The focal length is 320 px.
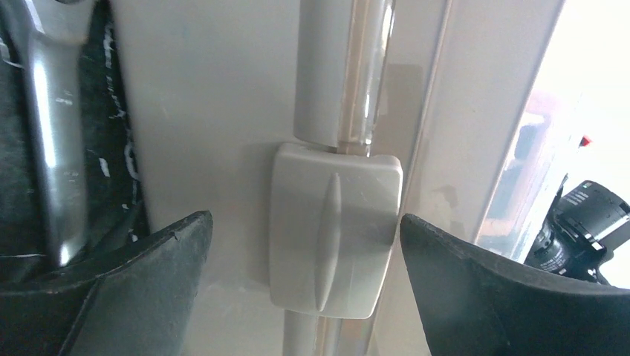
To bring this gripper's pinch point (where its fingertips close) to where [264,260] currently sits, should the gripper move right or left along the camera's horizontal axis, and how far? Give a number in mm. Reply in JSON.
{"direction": "left", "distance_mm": 20}

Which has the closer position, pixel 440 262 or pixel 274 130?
pixel 440 262

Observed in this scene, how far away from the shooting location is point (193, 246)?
0.128 meters

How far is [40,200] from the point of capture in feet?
0.387

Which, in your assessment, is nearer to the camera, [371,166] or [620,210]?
[371,166]

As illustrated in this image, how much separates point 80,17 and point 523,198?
0.218 meters

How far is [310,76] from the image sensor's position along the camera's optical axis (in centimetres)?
12.0

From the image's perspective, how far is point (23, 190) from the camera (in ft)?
0.366

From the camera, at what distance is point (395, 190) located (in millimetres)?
127

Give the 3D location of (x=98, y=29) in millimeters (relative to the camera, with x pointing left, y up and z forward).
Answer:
(90, 65, 136)

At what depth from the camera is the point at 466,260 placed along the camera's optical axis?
0.088m

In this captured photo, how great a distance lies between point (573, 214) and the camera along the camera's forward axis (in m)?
0.355

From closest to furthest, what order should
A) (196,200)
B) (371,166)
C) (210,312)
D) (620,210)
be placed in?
(371,166) → (196,200) → (210,312) → (620,210)

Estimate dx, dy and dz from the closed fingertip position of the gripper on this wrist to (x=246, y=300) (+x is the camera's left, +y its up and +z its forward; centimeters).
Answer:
(3.3, -4.9, 2.9)

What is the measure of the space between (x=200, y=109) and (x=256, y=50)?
3.5 centimetres

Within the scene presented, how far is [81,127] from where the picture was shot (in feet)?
0.439

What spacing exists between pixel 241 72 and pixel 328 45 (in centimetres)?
3.6

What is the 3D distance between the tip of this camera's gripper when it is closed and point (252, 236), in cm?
2.9

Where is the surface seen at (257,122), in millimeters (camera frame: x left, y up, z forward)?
(22, 25, 134)

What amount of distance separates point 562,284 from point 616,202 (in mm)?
395

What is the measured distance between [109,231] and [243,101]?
9.3cm

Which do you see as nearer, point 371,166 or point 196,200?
point 371,166

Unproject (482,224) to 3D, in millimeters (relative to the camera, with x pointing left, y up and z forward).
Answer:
(-95, -24, 175)

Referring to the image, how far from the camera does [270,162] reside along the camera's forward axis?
14.1cm

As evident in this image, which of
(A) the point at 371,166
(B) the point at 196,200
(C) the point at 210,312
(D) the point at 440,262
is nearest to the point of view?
(D) the point at 440,262

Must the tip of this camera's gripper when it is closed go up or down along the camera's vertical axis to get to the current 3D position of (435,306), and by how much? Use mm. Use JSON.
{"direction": "down", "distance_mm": 25}

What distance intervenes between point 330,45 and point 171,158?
0.289 feet
